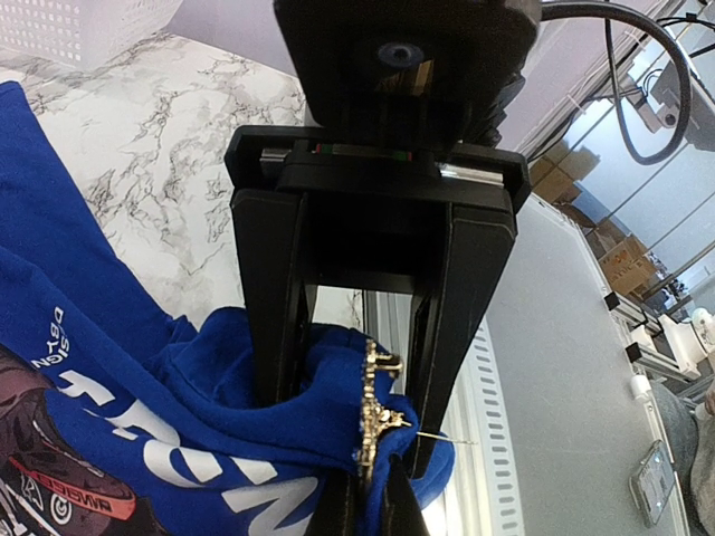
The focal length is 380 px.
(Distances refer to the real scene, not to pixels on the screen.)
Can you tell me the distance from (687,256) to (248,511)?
4367mm

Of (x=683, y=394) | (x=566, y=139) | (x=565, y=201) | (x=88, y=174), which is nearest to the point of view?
(x=88, y=174)

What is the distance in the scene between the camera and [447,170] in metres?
0.12

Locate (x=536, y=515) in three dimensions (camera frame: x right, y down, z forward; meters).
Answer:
(0.141, 0.197, 0.244)

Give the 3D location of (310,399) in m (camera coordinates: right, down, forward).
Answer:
(-0.013, 0.029, 0.085)

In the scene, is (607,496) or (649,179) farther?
(649,179)

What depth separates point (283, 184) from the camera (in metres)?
0.11

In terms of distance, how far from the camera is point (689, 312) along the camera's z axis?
3069 millimetres

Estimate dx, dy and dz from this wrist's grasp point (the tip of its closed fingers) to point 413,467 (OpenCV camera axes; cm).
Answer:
(1.3, 0.2, 0.6)

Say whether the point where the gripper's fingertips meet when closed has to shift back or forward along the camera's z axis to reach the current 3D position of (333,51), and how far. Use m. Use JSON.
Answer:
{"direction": "back", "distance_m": 0.037}

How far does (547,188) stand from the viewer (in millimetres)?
2560

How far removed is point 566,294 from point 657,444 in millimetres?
276

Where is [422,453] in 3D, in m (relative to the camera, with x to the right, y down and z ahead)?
(0.017, 0.051, 0.098)

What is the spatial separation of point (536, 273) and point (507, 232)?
1.411 feet

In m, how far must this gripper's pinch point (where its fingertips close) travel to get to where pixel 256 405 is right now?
0.04

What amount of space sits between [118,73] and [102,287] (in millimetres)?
275

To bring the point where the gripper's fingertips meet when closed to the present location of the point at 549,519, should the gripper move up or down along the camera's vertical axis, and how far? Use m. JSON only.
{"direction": "down", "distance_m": 0.153}

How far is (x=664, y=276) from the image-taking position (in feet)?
10.28

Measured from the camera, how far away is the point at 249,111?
365mm

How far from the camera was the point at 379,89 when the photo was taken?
0.228 ft

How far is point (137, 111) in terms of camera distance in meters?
0.28

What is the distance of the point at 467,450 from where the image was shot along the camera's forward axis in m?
0.25

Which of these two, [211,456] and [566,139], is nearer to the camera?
[211,456]

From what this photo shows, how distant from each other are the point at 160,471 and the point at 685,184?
3.74 m

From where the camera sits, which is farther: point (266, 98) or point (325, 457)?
point (266, 98)

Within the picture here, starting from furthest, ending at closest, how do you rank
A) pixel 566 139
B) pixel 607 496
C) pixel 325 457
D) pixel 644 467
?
pixel 566 139 > pixel 644 467 > pixel 607 496 > pixel 325 457

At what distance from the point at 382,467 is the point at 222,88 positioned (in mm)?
416
